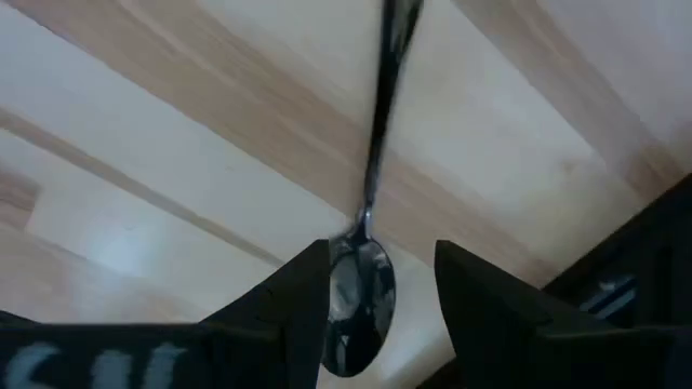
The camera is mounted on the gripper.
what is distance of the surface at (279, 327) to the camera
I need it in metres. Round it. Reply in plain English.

The surface at (279, 327) appears at a camera distance of 0.06 m.

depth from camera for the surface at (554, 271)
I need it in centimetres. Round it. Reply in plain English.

The surface at (554, 271) lies at roughly 19 cm from the camera.

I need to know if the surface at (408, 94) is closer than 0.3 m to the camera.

Yes.

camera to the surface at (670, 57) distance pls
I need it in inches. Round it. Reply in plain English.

The z-distance from the camera to the surface at (670, 57) is 5 in.

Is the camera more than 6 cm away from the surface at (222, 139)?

Yes.

